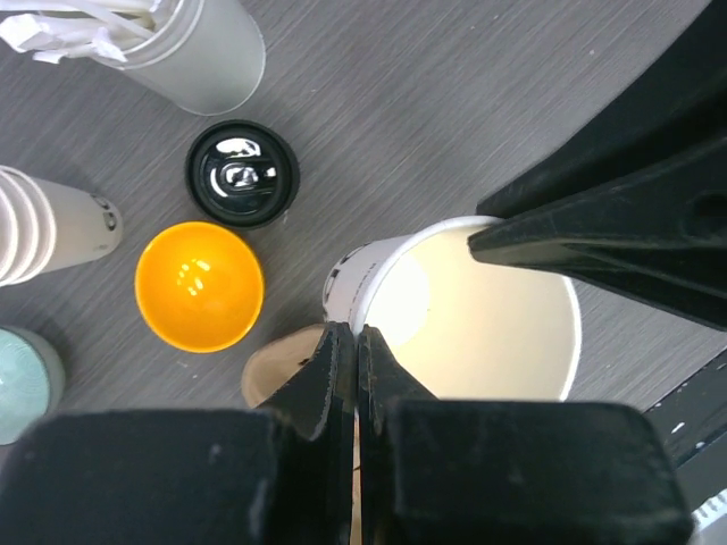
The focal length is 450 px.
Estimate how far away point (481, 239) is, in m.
0.14
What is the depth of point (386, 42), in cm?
40.2
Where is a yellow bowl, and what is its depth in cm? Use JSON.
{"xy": [200, 286], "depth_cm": 41.2}
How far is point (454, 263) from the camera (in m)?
0.20
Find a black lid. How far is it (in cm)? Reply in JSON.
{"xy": [243, 175], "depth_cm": 35.3}
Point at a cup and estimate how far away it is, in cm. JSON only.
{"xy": [478, 329], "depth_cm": 20.1}
